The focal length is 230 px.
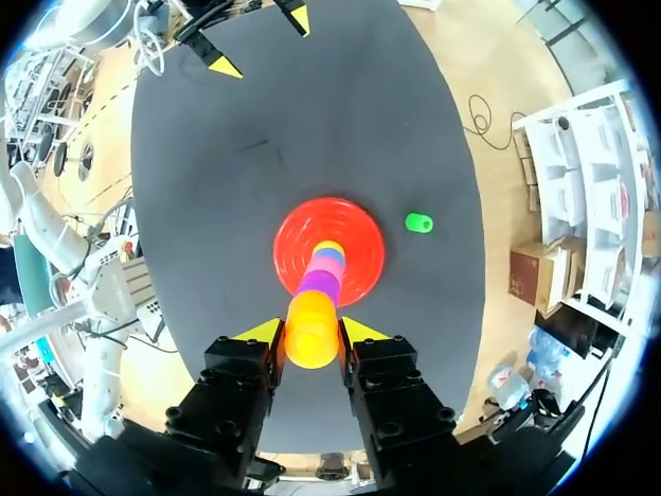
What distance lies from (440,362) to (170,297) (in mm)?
587

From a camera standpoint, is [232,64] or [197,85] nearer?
[232,64]

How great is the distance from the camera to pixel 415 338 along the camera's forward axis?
38.0cm

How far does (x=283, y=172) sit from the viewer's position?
0.33 metres

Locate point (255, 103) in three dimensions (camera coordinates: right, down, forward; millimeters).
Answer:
(-124, -246, 308)

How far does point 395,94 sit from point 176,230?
0.47m

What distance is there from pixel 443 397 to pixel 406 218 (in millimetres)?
454

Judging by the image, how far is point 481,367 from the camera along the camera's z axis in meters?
1.29

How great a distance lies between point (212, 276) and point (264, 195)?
17.6cm

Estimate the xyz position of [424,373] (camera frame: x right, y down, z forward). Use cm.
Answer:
(20.3, 27.0, 39.6)

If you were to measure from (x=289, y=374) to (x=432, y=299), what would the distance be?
313 mm

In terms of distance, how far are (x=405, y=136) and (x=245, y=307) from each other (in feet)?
1.32

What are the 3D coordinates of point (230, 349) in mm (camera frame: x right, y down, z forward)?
(-41, 43, 80)

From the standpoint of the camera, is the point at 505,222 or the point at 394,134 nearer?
the point at 394,134

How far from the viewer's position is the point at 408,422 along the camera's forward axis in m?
0.05

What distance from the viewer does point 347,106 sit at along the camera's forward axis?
12.20 inches

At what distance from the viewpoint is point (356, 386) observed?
75 mm

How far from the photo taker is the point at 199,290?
0.37 m

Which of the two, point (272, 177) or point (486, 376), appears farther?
point (486, 376)

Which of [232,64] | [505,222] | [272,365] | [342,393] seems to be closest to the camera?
[272,365]

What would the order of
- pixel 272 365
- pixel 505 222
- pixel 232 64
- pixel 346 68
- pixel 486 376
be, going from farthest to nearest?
pixel 486 376
pixel 505 222
pixel 346 68
pixel 232 64
pixel 272 365

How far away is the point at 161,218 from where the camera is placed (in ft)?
1.13

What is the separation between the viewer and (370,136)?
319 millimetres
